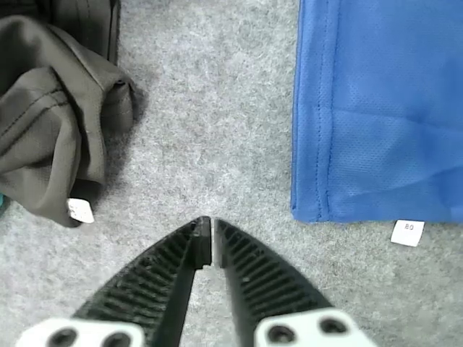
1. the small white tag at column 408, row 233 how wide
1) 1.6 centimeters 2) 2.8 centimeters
1
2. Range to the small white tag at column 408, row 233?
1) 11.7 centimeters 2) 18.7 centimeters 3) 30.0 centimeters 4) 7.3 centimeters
2
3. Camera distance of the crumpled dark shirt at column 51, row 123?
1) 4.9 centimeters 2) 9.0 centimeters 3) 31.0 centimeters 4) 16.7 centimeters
4
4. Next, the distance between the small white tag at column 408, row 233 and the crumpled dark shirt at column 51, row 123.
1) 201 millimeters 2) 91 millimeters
1
